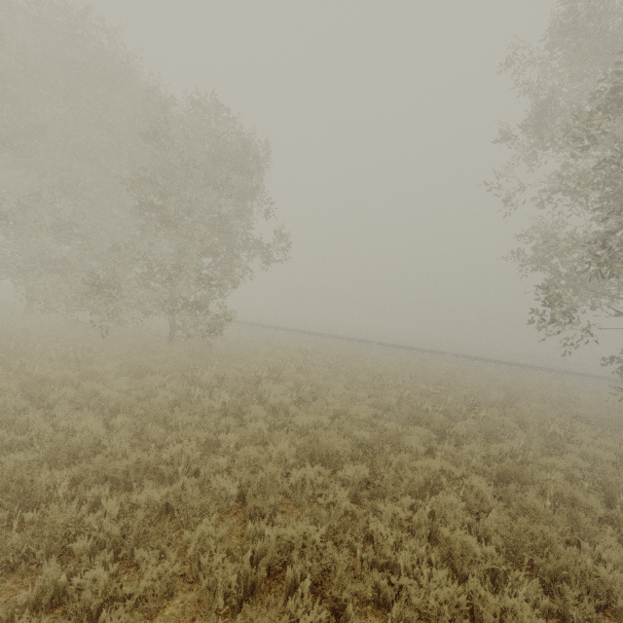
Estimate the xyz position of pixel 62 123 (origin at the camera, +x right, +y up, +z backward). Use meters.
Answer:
(-10.77, 8.16, -13.49)

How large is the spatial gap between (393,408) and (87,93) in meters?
19.1

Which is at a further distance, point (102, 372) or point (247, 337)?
point (247, 337)

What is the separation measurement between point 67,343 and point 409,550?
14.5 m

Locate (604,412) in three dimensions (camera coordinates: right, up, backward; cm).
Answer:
(1410, -484, -1497)

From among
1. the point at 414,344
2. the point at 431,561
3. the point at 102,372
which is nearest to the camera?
the point at 431,561

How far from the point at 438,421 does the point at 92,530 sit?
9.13 meters

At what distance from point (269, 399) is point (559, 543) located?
6.98 metres

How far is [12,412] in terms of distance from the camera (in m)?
6.41

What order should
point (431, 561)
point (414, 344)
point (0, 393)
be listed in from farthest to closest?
point (414, 344)
point (0, 393)
point (431, 561)

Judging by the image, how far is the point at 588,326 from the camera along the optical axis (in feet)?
32.1

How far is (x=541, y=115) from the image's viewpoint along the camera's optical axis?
11609 millimetres

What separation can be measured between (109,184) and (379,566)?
19.5 meters

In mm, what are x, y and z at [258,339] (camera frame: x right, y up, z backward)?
(-4024, -2104, -23625)

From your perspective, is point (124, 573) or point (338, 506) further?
point (338, 506)

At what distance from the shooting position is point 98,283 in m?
12.7

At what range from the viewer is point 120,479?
5148 millimetres

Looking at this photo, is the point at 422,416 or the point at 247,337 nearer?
the point at 422,416

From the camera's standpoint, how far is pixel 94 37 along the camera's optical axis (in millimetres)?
14375

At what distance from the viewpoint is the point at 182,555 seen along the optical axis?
4.13 m

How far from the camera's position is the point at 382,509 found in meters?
5.01

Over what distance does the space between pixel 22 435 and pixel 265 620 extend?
5.58 meters
